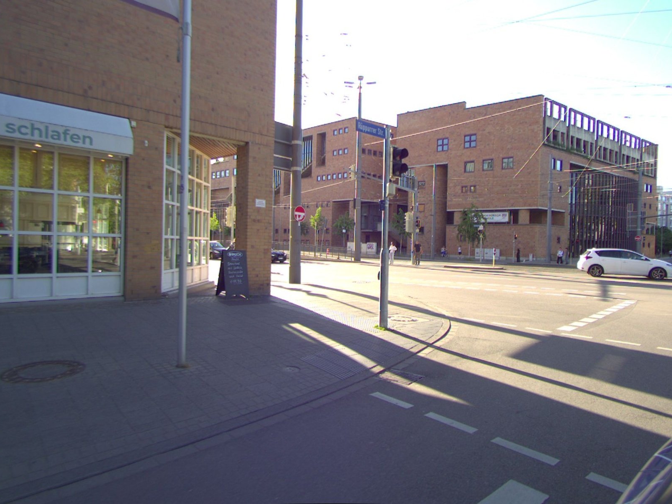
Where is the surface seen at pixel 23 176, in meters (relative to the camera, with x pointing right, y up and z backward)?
(-5.96, 1.39, -7.89)

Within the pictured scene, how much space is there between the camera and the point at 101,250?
874 centimetres

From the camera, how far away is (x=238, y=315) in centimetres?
784

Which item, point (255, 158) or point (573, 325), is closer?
point (573, 325)

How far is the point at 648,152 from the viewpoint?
2797 inches

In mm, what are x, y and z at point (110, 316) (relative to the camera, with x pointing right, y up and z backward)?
(-3907, -1067, -7204)

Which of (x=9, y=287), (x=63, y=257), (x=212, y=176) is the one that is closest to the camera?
(x=9, y=287)

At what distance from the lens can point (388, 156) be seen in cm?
764

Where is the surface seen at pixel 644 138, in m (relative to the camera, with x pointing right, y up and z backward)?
(51.70, 18.36, -70.17)

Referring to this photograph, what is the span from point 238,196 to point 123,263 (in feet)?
11.0

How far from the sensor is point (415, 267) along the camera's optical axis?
2642 centimetres

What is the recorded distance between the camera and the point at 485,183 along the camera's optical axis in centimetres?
5625

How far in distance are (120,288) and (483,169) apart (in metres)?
54.7

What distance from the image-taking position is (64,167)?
27.2 feet

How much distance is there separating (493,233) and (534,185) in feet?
24.8

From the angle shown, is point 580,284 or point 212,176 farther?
point 580,284

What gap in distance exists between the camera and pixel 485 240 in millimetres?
50683

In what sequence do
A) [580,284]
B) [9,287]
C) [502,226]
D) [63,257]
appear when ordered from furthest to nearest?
1. [502,226]
2. [580,284]
3. [63,257]
4. [9,287]

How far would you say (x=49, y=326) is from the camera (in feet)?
20.5

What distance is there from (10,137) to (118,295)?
11.2 feet

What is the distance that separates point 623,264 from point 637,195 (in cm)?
5070

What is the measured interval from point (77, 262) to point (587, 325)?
10.3 metres

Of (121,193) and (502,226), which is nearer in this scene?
(121,193)
